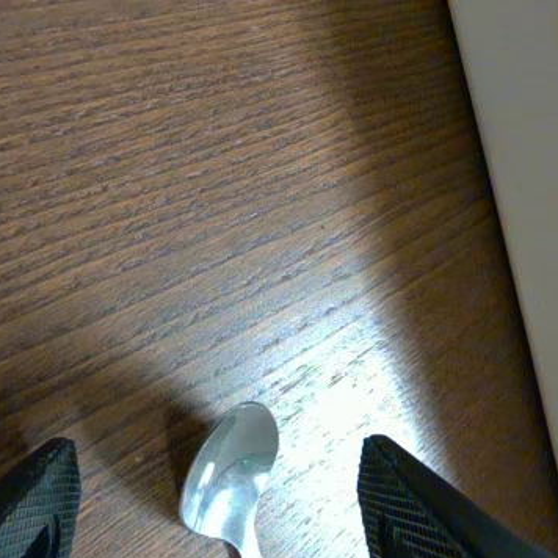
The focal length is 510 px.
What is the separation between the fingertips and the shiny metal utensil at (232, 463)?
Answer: My estimate: 24 mm.
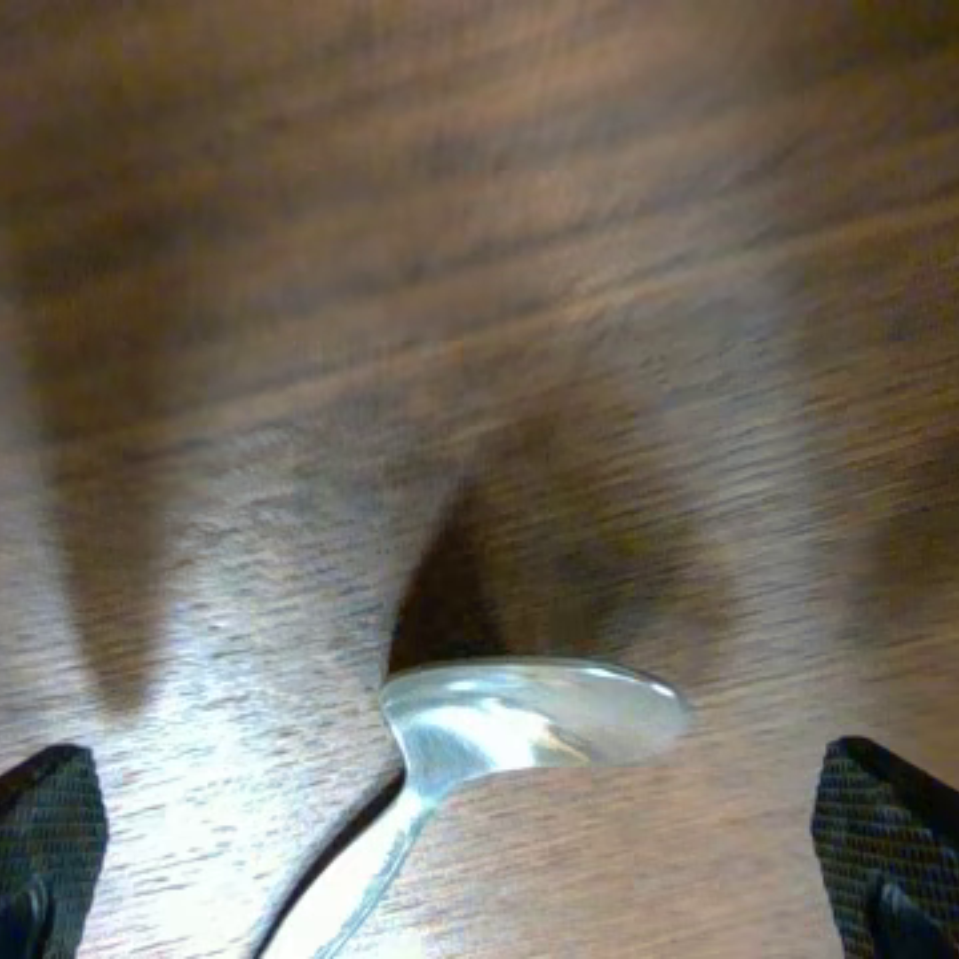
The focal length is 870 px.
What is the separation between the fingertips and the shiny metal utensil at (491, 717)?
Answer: My estimate: 8 mm.
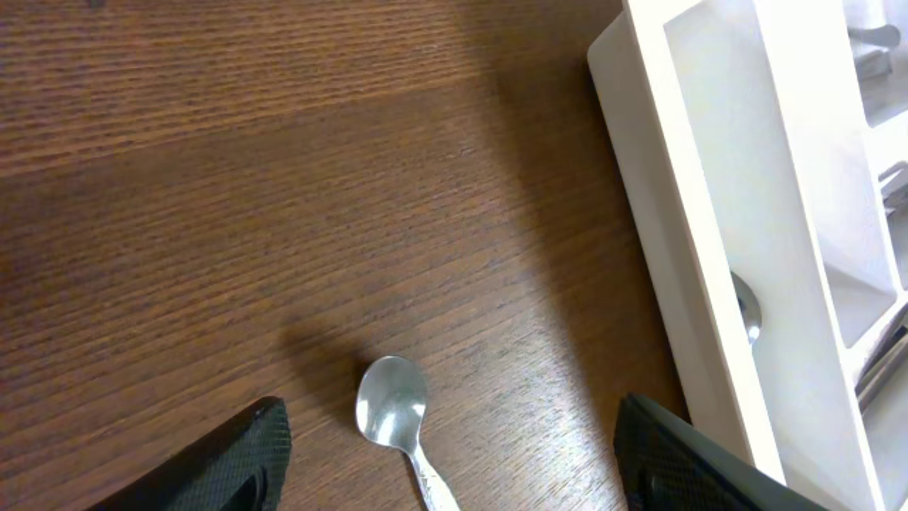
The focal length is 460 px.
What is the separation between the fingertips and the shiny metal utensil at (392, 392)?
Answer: My estimate: 77 mm.
